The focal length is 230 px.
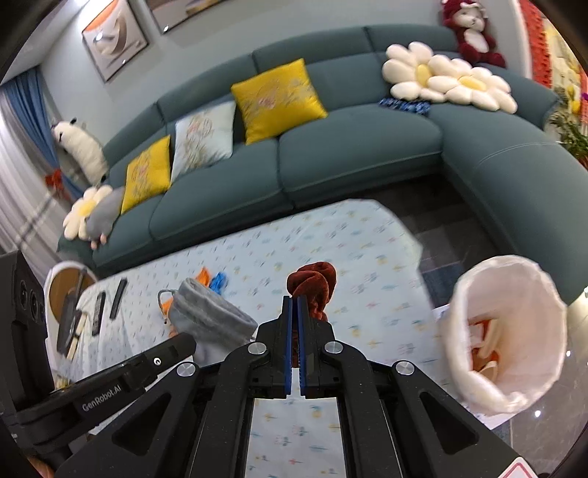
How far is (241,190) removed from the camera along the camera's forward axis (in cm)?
87.7

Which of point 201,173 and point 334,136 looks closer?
point 334,136

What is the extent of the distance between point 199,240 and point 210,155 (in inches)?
16.78

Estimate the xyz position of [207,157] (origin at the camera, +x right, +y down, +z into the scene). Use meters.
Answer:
(-0.442, -0.453, 1.028)

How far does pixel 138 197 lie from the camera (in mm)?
1116

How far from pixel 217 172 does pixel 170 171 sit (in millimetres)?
450

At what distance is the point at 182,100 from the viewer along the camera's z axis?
1.11 meters

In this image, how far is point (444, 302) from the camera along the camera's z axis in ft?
2.20

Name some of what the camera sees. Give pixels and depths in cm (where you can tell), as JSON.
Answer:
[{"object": "red scrunchie", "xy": [312, 285], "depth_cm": 13.0}, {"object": "white-lined bin", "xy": [507, 331]}]

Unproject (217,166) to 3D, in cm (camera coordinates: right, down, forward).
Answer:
(-38.0, -39.2, 101.0)

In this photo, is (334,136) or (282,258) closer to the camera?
(282,258)

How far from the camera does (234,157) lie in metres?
1.00

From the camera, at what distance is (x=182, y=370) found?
2.53 inches

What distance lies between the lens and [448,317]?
25.9cm

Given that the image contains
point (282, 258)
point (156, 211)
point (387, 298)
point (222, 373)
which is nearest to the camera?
point (222, 373)

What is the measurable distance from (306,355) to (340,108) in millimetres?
1286

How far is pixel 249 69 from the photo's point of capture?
1.04m

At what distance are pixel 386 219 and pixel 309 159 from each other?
49.0 cm
